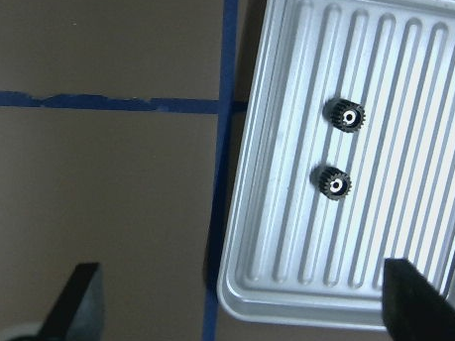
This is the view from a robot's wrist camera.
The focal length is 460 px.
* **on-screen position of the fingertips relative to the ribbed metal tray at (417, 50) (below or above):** below
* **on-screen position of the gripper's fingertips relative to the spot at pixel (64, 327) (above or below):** above
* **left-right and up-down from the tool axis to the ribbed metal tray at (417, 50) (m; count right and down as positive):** 0.138, -0.078
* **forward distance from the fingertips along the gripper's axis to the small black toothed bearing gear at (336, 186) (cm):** 17.0
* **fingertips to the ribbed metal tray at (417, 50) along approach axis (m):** 0.177
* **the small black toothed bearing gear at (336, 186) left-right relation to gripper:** right
